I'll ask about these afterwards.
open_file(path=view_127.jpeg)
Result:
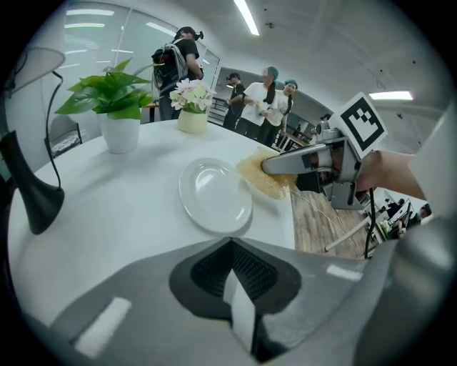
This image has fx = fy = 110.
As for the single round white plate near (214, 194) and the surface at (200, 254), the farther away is the single round white plate near (214, 194).
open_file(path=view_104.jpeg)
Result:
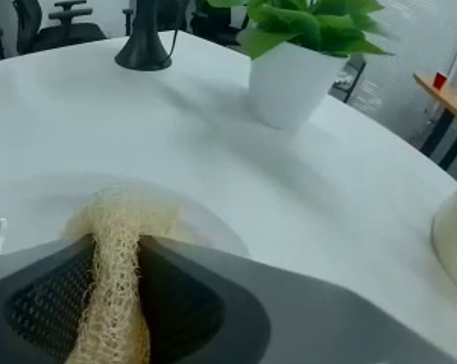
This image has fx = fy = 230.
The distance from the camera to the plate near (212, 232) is 0.148 metres.
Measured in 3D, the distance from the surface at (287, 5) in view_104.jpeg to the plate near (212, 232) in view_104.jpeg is 0.197 metres.
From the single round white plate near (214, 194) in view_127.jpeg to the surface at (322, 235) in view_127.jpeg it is 1.831 metres.
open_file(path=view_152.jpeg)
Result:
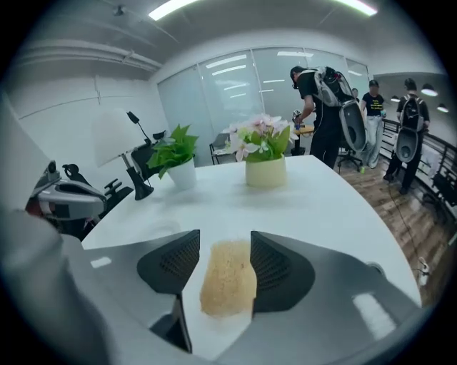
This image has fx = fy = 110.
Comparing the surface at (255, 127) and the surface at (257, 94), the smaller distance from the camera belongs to the surface at (255, 127).
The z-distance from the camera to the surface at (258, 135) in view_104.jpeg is 0.255 metres.
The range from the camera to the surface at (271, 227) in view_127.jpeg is 0.163 metres.
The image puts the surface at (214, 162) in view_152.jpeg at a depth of 2.245 metres.
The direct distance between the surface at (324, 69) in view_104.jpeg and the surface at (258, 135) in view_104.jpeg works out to 0.092 metres.
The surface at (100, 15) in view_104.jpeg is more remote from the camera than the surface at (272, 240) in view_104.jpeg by 1.126 metres.
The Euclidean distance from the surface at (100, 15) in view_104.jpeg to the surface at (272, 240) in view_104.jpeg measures 1.997 metres.
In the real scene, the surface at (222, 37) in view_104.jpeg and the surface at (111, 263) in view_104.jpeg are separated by 2.078 metres, point to point.
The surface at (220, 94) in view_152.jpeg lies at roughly 1.745 metres from the camera.
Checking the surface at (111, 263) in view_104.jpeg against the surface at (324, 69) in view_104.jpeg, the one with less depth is the surface at (111, 263) in view_104.jpeg.
